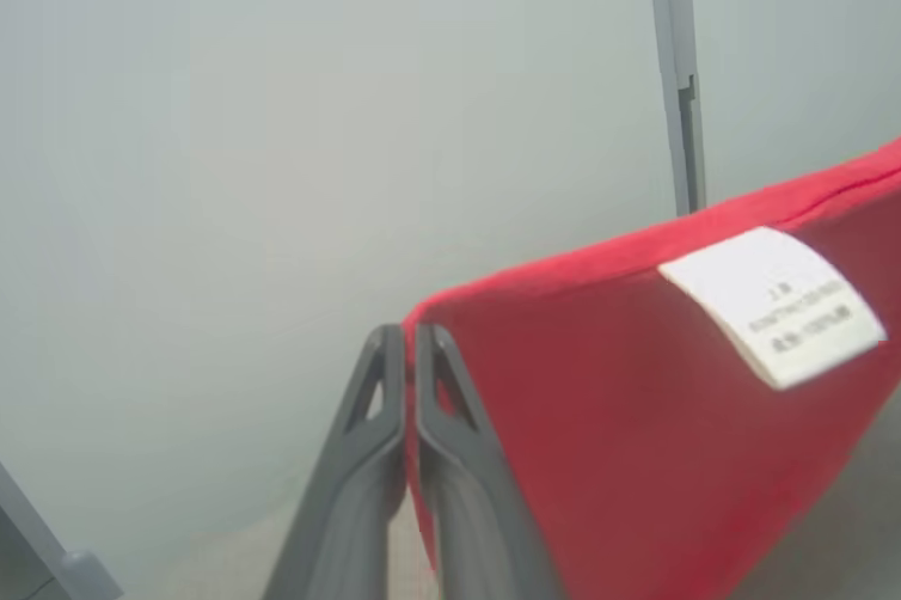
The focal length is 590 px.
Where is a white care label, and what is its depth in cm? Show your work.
Location: (798, 323)
Opposite edges: (720, 242), (838, 364)
Apparent span = sqrt((838 - 720)^2 + (364 - 242)^2) = 170 px
True span ≈ 2.8 cm
Depth = focal length * true span / apparent span = 590 * 2.8 / 170 = 9.7 cm
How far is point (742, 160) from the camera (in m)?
0.889
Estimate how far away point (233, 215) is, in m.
0.653
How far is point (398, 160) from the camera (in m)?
0.705
